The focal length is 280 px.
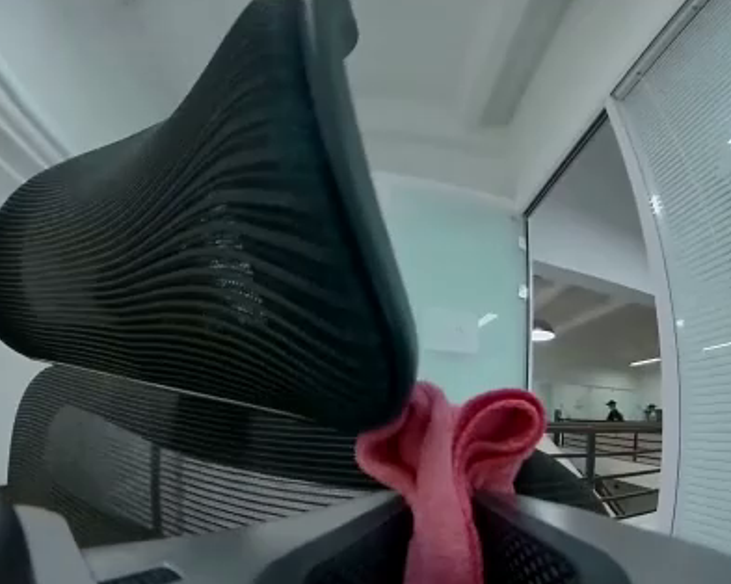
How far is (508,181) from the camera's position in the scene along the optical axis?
1887mm

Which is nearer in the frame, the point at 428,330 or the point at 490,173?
the point at 428,330

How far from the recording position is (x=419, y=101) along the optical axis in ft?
7.526

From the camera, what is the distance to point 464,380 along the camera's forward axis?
4.236 feet

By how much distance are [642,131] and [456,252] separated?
1098 millimetres

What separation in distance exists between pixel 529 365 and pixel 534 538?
1518 mm

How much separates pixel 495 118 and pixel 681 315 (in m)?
2.388

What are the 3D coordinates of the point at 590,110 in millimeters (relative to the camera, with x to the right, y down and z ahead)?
(973, -946, 989)

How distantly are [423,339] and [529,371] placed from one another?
61.1 centimetres

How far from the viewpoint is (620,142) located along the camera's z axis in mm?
771

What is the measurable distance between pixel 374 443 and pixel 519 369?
1469 mm

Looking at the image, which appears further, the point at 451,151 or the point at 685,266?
the point at 451,151

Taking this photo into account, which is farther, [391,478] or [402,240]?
[402,240]

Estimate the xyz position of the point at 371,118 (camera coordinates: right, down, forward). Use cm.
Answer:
(-1.6, -141.9, 223.9)

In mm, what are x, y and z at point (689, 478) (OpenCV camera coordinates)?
(731, 407, 266)

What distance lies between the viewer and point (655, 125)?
595mm

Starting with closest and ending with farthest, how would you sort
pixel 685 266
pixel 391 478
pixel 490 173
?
1. pixel 391 478
2. pixel 685 266
3. pixel 490 173

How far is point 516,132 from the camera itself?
6.477 feet

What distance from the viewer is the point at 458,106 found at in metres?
2.176

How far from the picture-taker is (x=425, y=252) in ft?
5.279

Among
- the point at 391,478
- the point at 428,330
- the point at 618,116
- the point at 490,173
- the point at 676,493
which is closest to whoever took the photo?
the point at 391,478

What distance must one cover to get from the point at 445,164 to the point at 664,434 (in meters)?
2.050

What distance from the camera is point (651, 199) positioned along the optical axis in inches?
23.61
